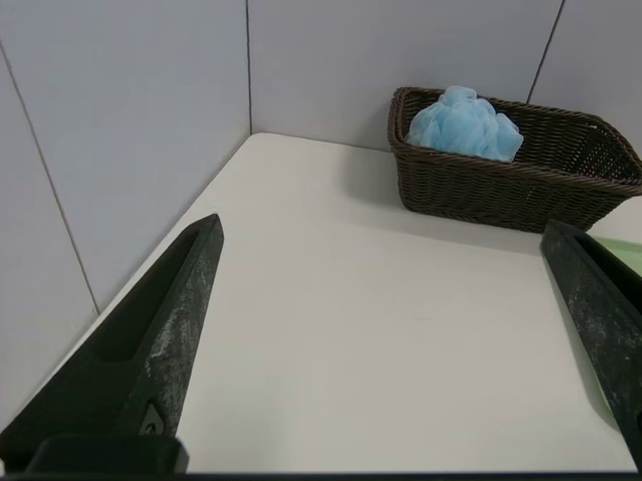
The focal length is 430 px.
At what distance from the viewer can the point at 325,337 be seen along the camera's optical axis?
372 millimetres

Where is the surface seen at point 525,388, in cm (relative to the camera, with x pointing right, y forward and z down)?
(16.8, 34.0, 12.1)

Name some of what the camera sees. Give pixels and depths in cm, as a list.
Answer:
- pouf (465, 125): 47.8 cm

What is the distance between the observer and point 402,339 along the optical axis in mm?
374

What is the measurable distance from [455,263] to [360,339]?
15.6 cm

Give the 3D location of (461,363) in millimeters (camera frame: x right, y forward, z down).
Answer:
(120, 357, 105)

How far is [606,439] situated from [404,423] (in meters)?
0.154

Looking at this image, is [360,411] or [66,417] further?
[360,411]

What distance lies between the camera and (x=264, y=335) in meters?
0.370

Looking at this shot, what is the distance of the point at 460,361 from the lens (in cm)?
35.8

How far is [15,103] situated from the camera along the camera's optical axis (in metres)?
0.265

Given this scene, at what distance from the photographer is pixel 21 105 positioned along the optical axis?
271mm

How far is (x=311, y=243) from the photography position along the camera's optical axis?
47.4 cm

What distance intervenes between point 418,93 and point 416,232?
20.6 cm

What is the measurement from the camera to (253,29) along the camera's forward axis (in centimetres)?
60.5

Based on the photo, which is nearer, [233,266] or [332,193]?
[233,266]

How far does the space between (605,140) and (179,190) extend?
0.535 metres
